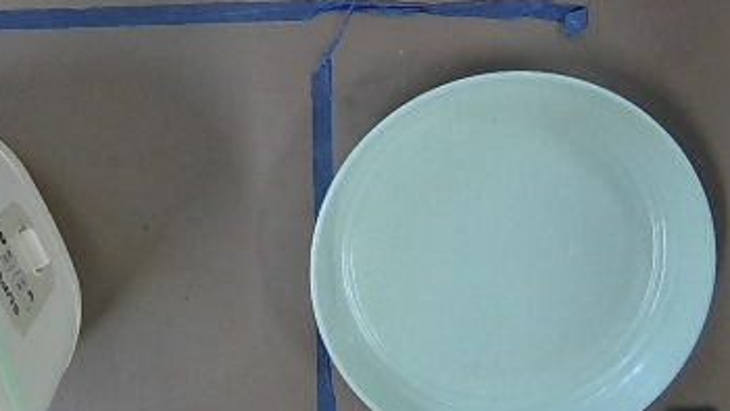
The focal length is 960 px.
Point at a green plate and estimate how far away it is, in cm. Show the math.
Position in the image: (516, 240)
Edge pixels: (311, 266), (714, 266)
Size in the image = 714 - 311 = 403 px
True size ≈ 20.1 cm
Depth = focal length · true size / size in the image = 960 · 20.1 / 403 = 47.9 cm
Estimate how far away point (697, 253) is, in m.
0.481
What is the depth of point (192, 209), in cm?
49.7
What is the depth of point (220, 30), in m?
0.482
